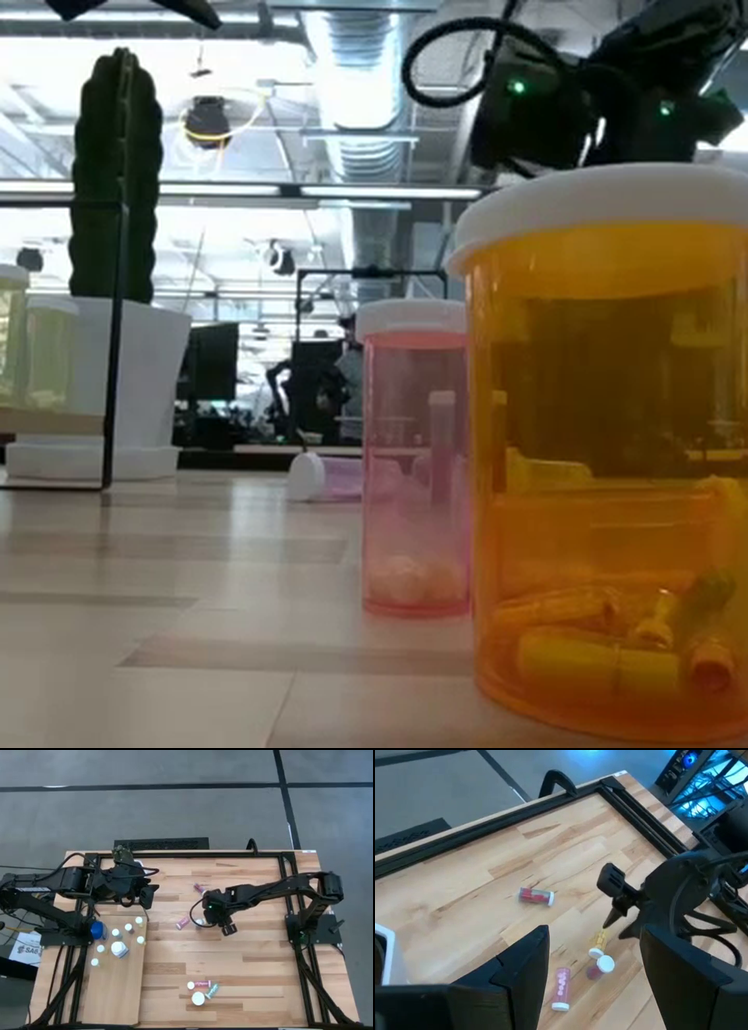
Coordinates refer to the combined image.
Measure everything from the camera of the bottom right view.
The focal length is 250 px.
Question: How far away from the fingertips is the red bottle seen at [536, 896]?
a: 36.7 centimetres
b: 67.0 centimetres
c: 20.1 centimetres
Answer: a

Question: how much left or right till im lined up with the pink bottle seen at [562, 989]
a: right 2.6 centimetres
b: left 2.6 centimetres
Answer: b

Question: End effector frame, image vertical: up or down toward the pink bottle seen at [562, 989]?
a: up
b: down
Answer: b

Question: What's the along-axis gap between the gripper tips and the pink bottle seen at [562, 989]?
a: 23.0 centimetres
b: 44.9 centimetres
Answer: a

